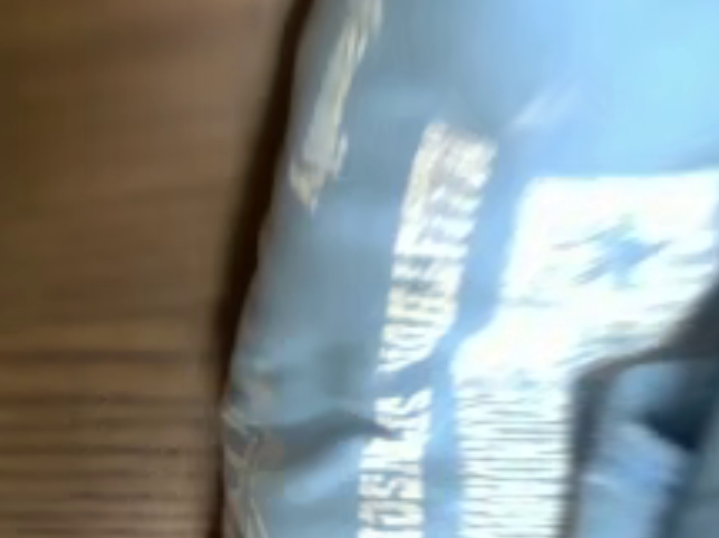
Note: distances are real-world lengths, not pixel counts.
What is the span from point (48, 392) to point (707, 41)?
0.493 feet

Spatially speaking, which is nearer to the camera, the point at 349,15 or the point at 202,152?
the point at 349,15

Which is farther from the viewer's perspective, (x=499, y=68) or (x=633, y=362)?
(x=633, y=362)

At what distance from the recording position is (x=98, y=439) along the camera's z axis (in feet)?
0.782

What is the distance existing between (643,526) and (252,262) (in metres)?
0.098

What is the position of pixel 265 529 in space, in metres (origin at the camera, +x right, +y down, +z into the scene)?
(-0.018, 0.051, 0.210)

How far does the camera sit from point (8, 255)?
22.5 cm

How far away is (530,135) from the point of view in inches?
7.66

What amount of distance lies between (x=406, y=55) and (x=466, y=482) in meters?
0.083

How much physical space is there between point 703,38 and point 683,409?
0.075 m

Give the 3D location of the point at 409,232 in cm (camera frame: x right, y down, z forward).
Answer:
(0.9, -0.6, 19.7)

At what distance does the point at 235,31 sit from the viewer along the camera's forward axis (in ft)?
0.716

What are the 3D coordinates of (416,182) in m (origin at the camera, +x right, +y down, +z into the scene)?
(0.010, -0.015, 0.195)

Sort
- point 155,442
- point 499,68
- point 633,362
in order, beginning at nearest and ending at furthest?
point 499,68, point 633,362, point 155,442

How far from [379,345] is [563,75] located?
5.9 centimetres

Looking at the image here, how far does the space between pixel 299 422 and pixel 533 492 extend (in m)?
0.049

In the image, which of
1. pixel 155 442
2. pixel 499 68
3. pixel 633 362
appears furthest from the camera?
pixel 155 442

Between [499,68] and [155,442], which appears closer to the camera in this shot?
[499,68]

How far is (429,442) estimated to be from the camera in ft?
0.688

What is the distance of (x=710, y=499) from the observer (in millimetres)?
217

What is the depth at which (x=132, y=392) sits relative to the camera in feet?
0.775

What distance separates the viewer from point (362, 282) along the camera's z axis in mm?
200

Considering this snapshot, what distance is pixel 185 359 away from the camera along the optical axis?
23.5 cm
